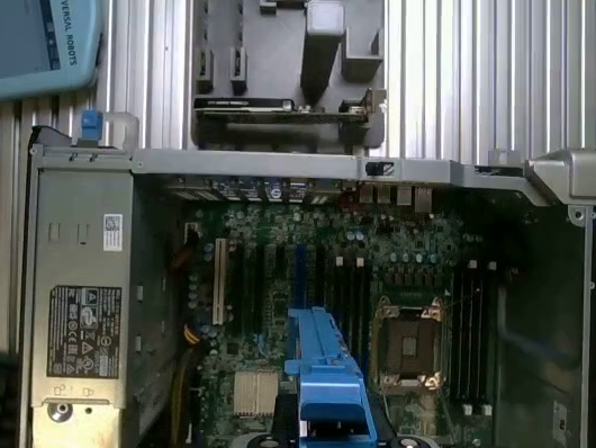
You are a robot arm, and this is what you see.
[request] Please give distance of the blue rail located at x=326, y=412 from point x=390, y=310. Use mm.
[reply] 364 mm
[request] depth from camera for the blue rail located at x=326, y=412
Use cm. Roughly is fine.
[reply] 11 cm
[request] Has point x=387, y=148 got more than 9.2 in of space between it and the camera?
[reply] Yep
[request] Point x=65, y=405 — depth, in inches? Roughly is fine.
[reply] 12 in
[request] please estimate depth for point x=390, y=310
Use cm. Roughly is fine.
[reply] 46 cm
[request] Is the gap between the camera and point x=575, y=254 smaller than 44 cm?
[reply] Yep
